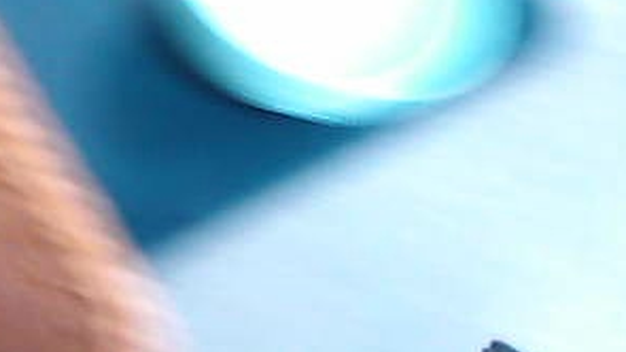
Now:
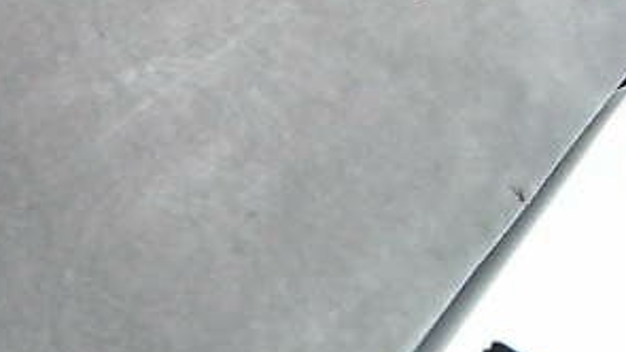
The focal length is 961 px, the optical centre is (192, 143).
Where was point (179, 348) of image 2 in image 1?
out of view
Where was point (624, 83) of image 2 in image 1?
out of view
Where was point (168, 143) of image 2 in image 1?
out of view
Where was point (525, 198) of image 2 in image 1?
out of view
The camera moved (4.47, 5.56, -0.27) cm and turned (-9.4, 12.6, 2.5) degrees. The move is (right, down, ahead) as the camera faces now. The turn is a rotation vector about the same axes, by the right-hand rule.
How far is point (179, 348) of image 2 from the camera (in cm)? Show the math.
Same point in image 1: out of view, so can't triangulate
Estimated depth ≈ 34.2 cm
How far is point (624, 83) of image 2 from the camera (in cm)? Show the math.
Same point in image 1: out of view, so can't triangulate
Estimated depth ≈ 54.1 cm
